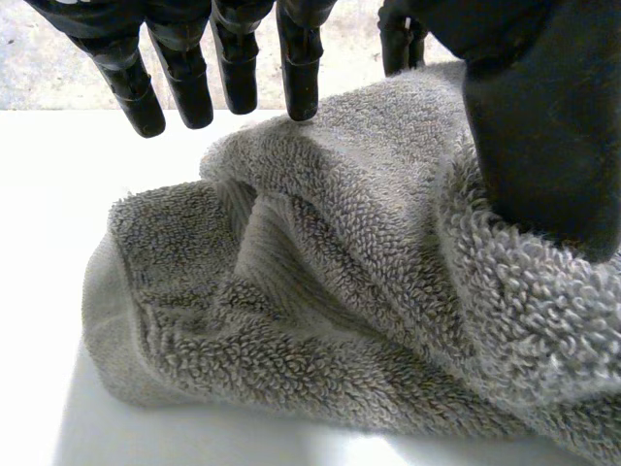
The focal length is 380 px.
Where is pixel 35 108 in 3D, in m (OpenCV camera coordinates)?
(-0.449, -0.208, 0.613)

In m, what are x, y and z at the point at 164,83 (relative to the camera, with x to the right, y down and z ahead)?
(-0.258, -0.267, 0.664)

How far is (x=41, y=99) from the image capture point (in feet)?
2.006

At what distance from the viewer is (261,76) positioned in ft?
2.330

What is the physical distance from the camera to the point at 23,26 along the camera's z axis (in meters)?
0.568

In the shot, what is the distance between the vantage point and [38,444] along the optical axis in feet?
0.666

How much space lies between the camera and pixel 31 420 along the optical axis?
213mm

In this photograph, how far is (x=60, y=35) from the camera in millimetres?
587

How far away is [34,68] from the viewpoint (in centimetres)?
59.2

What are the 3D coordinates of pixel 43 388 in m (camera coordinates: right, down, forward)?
(-0.162, 0.092, 0.228)

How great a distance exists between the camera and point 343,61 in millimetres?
751

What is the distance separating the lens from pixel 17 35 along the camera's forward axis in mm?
570
